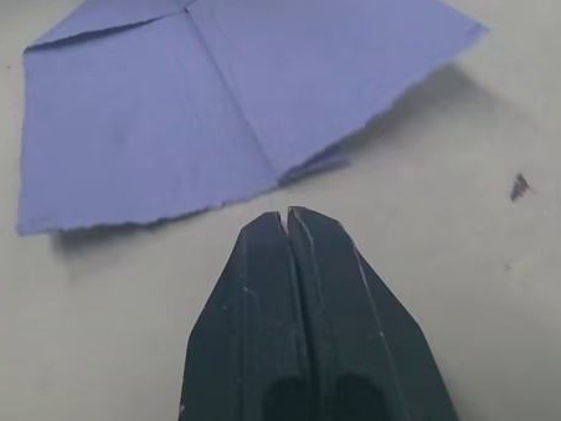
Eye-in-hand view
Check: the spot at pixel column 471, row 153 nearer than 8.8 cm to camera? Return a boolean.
False

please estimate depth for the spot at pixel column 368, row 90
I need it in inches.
Somewhere near 4.7 in.

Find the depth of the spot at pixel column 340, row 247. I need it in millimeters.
It's 77 mm away.

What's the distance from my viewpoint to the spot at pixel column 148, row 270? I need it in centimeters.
Somewhere near 11.2 cm.

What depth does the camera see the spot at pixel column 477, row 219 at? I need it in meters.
Approximately 0.111 m.

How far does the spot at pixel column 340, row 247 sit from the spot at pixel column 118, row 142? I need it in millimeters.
77 mm or so.

